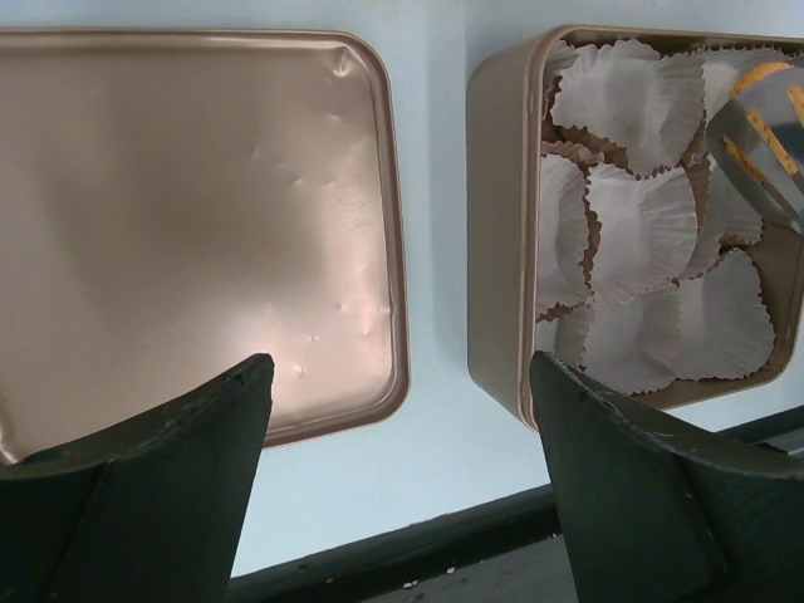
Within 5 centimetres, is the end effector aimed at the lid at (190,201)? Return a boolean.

False

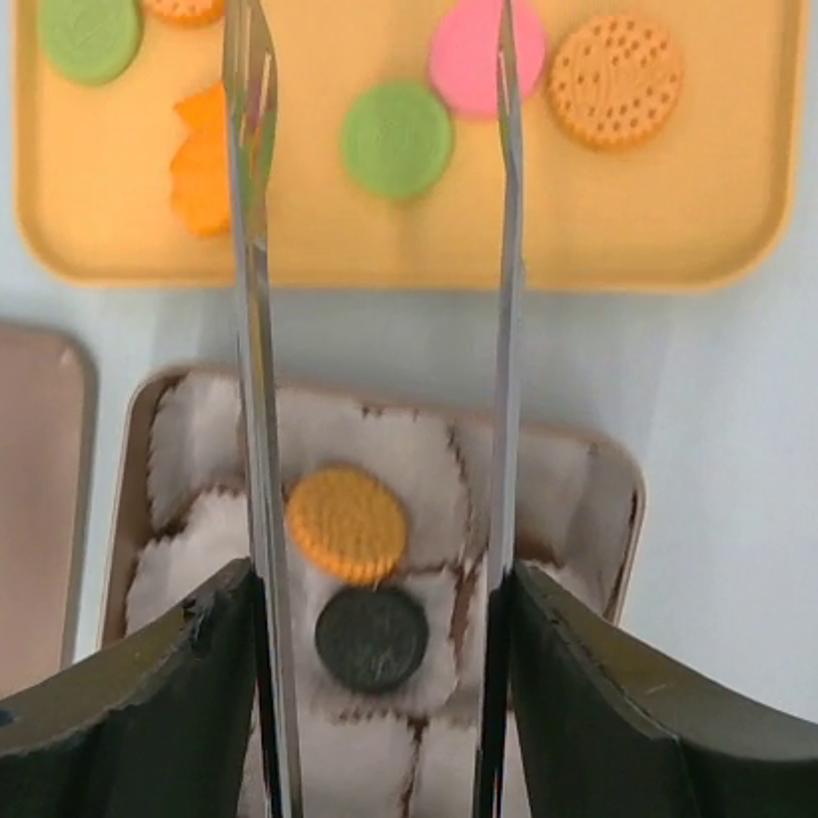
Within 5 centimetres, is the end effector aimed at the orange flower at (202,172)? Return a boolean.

False

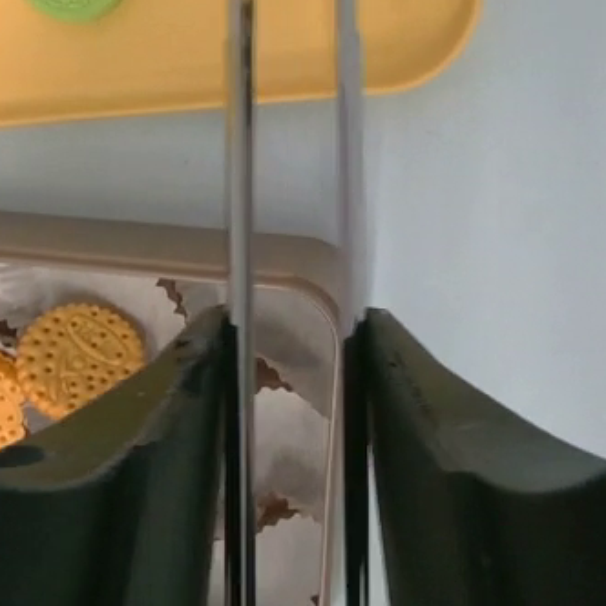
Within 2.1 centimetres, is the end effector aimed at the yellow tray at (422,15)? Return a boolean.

False

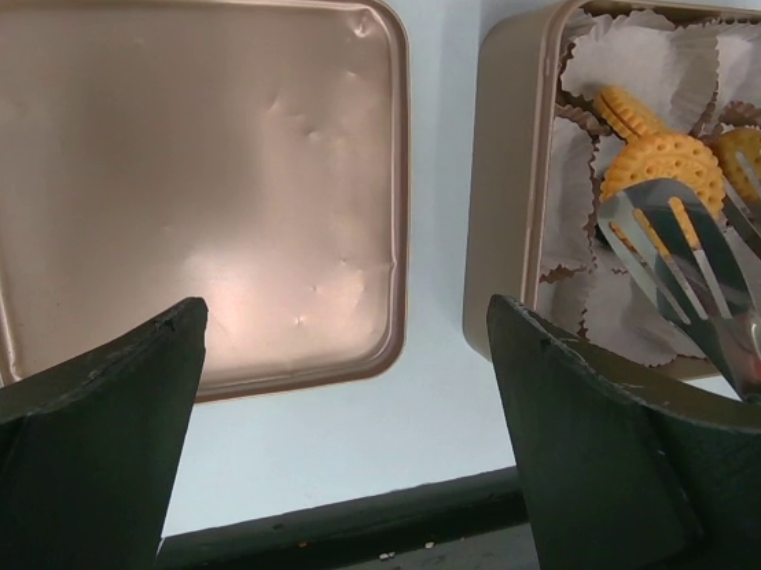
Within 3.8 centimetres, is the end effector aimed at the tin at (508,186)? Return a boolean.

False

